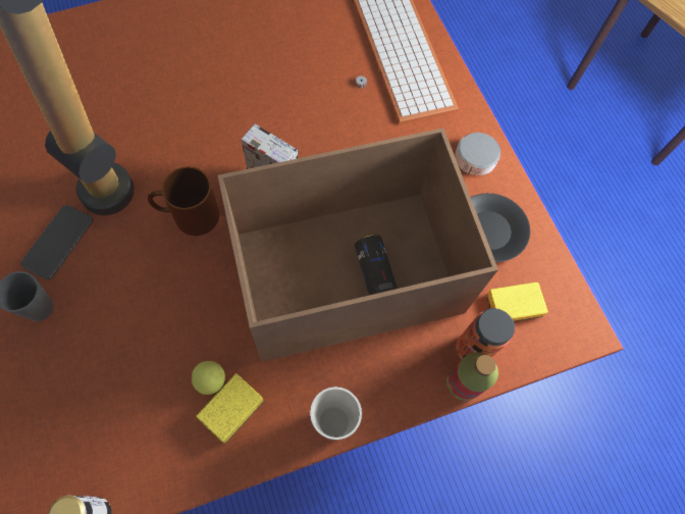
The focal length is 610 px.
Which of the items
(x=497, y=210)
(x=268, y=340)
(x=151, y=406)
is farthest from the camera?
(x=497, y=210)

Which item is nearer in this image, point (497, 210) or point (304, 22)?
point (497, 210)

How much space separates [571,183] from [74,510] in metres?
1.722

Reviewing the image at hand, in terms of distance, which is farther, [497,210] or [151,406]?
[497,210]

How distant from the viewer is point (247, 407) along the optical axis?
3.320 ft

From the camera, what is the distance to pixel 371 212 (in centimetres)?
119.7

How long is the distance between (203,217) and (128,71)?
0.438 metres

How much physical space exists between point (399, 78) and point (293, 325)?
0.652 m

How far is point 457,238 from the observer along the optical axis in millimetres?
1056

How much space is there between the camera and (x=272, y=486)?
5.297 ft

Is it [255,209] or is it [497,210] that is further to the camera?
[497,210]

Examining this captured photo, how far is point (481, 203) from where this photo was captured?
1205 millimetres

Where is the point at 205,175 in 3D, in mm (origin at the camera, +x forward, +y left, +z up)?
(1090, 248, 146)

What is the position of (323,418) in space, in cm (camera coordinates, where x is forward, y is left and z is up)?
(104.1, 3.2, -27.6)

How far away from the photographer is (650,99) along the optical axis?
215.2 cm

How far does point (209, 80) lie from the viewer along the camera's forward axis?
1307 millimetres

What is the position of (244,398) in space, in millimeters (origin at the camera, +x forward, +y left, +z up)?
(1018, 165, -237)

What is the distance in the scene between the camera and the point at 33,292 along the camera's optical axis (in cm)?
108.5

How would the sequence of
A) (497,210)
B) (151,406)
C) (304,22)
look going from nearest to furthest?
(151,406) < (497,210) < (304,22)

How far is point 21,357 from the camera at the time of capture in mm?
1060

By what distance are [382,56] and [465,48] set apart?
99.9cm

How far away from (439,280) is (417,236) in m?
0.277

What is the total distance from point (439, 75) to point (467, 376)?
2.196 feet
